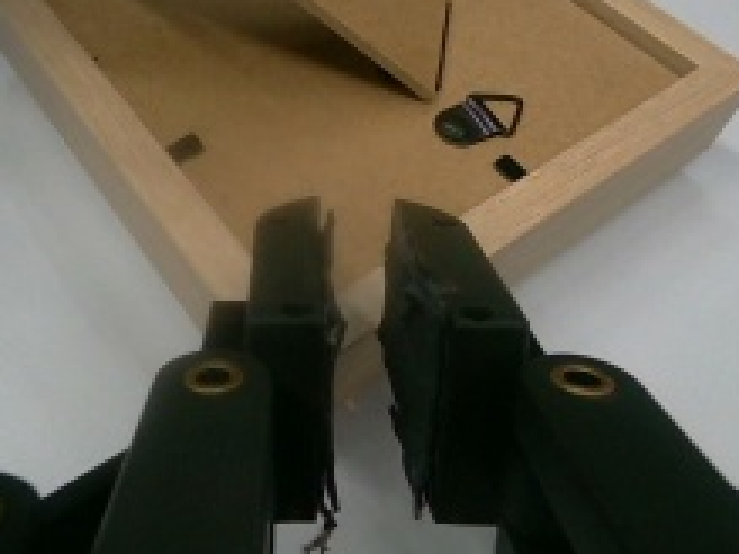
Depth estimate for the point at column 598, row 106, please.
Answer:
14.4 centimeters
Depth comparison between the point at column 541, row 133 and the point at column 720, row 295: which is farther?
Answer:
the point at column 720, row 295
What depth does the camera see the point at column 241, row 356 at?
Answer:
7.1 centimeters
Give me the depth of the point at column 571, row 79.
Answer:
14.9 centimeters
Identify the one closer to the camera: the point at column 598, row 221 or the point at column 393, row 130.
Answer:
the point at column 393, row 130
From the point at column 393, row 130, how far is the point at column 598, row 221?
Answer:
5.4 centimeters
